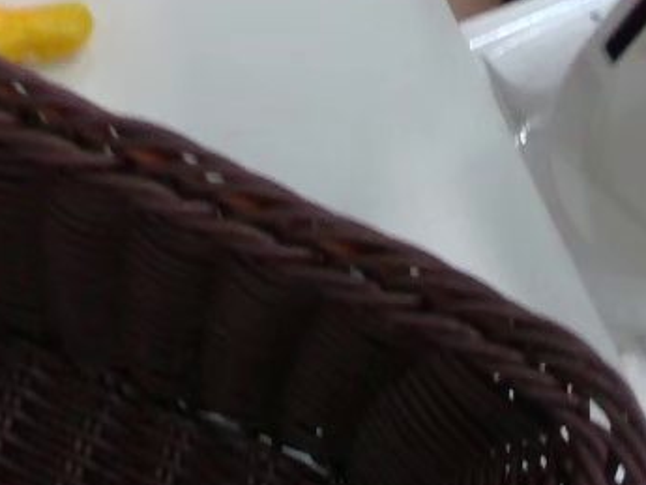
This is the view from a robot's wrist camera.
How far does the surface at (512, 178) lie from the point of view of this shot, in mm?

346 mm

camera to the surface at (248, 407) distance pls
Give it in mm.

287 mm

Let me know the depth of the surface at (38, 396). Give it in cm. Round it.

29 cm

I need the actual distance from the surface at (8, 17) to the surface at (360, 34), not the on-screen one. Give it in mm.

106 mm

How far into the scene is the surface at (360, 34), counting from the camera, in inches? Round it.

14 in

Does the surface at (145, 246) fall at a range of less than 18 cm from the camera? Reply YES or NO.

NO

